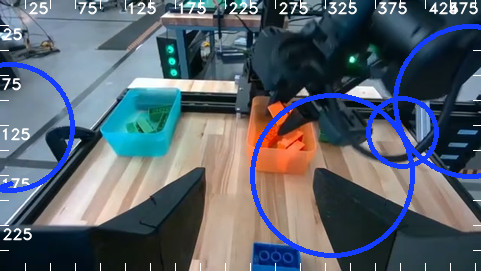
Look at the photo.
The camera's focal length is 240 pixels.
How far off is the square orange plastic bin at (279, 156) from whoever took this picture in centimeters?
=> 44.2 cm from the camera.
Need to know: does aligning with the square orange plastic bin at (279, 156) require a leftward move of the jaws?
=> no
